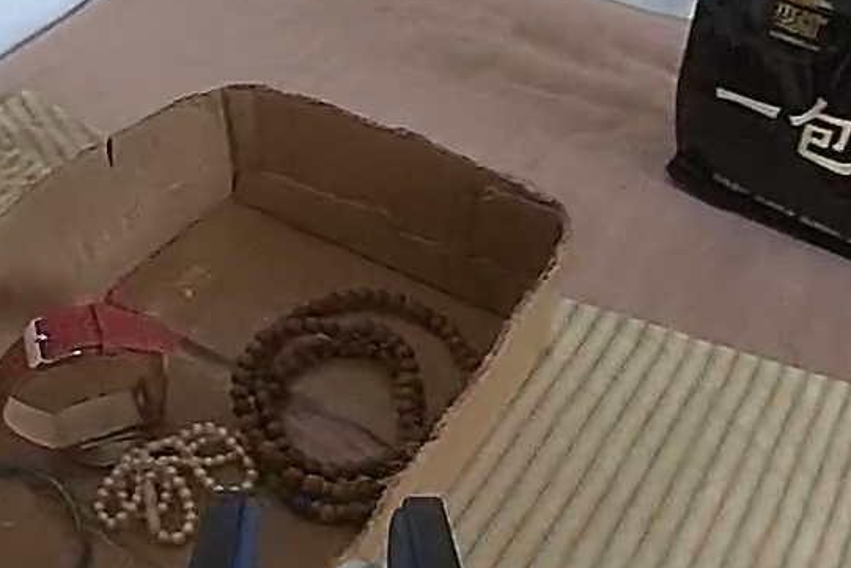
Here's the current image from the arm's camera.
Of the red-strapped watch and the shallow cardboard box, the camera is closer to the red-strapped watch.
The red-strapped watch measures 0.058 m across.
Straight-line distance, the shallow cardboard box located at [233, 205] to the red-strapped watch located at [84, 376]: 0.139 m.
